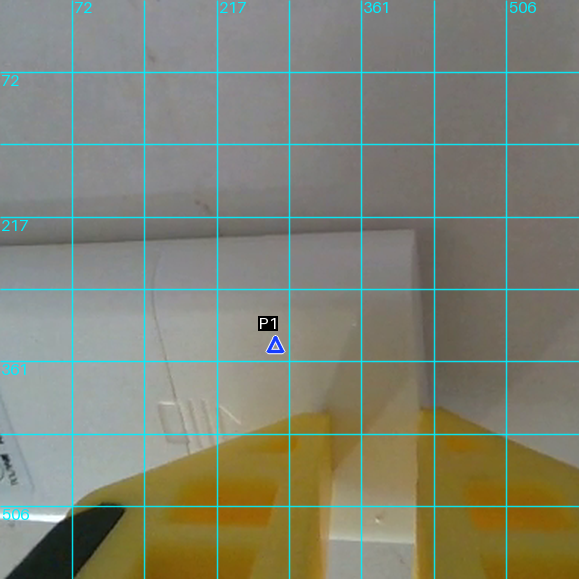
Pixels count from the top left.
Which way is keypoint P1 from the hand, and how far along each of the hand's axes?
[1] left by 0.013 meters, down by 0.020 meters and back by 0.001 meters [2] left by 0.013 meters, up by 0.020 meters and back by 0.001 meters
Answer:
2
